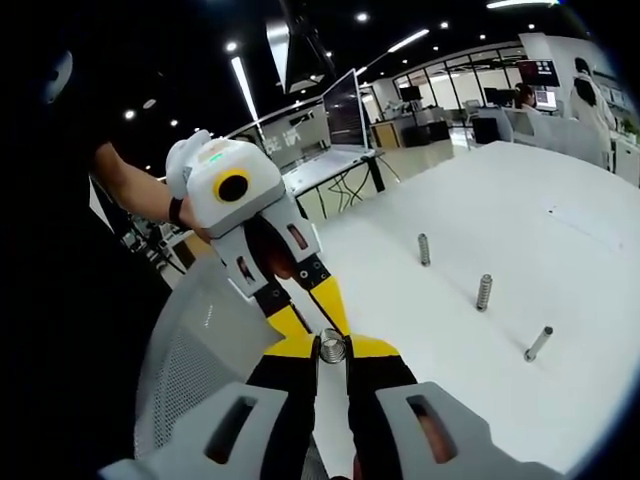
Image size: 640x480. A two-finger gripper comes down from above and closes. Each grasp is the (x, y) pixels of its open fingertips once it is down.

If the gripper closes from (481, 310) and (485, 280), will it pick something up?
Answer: Yes

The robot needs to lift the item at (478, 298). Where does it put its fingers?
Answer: [[464, 295], [502, 293]]

